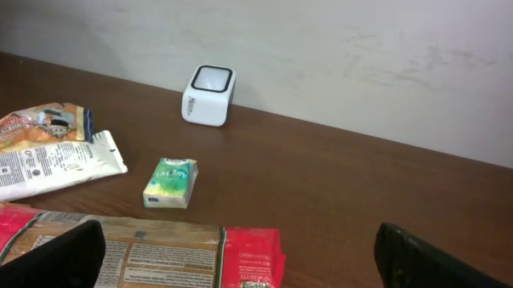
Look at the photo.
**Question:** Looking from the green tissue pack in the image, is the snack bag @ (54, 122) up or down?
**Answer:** Up.

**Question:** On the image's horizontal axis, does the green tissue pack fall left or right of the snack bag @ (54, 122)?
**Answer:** Right.

